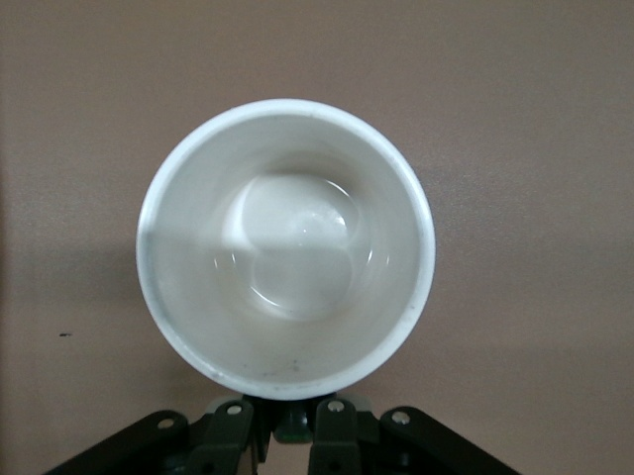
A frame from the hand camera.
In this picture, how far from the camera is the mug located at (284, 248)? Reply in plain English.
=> Somewhere near 18.6 cm.
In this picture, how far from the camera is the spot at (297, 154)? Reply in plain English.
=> Somewhere near 16.0 cm.
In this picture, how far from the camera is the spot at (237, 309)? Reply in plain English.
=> Somewhere near 16.8 cm.
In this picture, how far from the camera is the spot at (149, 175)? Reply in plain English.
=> Somewhere near 20.4 cm.
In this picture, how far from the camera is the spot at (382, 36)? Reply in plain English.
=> Somewhere near 20.1 cm.
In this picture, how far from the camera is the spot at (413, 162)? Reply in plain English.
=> Somewhere near 20.0 cm.
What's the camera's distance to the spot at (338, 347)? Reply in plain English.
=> Somewhere near 14.6 cm.
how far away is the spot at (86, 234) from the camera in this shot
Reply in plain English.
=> The depth is 20.6 cm.
